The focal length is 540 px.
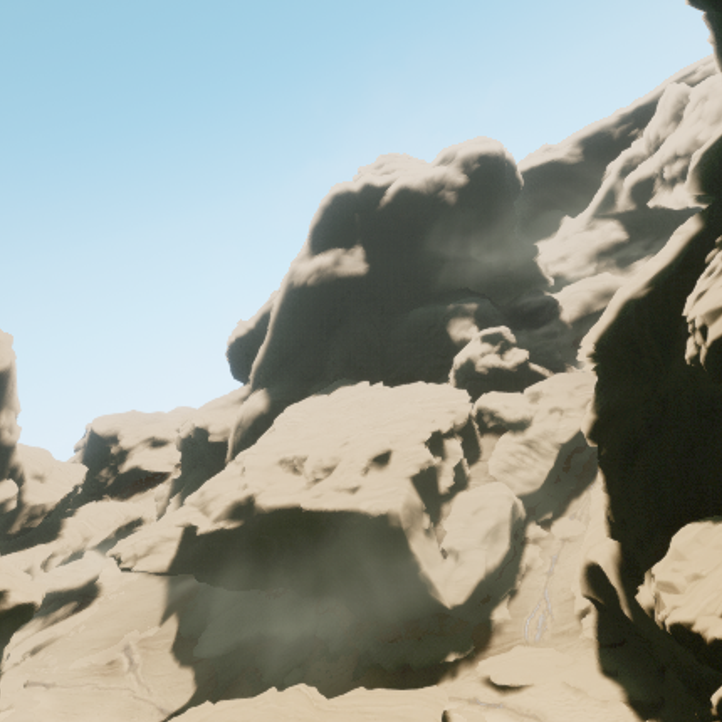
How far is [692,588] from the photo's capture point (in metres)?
16.6

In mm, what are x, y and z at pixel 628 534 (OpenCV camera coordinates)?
(13251, 8639, 25740)

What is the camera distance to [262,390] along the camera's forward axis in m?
77.7

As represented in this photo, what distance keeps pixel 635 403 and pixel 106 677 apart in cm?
6447

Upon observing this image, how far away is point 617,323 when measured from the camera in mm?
25071

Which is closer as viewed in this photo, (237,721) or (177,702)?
(237,721)

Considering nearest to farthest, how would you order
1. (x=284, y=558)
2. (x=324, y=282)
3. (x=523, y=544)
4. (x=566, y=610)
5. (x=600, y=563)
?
(x=600, y=563) → (x=566, y=610) → (x=523, y=544) → (x=284, y=558) → (x=324, y=282)

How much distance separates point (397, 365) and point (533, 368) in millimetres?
18998

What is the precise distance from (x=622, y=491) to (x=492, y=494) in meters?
18.1

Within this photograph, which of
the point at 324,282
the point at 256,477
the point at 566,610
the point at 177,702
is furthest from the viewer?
the point at 324,282

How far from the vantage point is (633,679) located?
2740 cm

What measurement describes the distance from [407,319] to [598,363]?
47.2m

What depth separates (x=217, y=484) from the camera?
167 ft

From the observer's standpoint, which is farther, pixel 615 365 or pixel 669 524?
pixel 615 365

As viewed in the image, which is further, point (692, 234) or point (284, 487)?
point (284, 487)

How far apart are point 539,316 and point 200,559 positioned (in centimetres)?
5110

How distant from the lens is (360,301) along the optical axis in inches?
3154

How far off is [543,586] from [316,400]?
3468cm

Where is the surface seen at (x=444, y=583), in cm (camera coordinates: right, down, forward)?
(605, 1614, 3790)

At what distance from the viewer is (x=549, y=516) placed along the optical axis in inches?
1711

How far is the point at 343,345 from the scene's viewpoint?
2951 inches

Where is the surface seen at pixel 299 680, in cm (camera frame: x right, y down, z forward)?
(-509, 2700, 4421)

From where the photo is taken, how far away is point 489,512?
4179 centimetres
